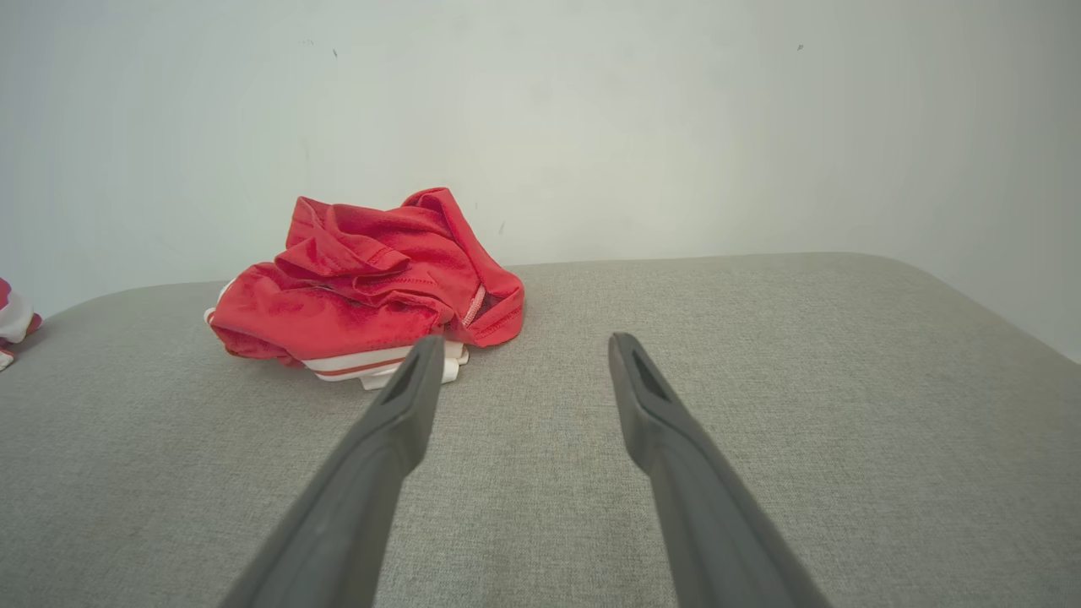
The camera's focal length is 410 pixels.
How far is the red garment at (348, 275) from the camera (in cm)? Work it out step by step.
True size ~ 18.9 cm
Edges: (226, 288), (494, 261)
Size in pixels = sqrt((494 - 226)**2 + (288 - 261)**2) = 269 px
Distance from the camera = focal length * true size / size in pixels = 410 * 18.9 / 269 = 28.8 cm
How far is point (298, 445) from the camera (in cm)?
23.6
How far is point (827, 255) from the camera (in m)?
0.444
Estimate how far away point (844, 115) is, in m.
0.493
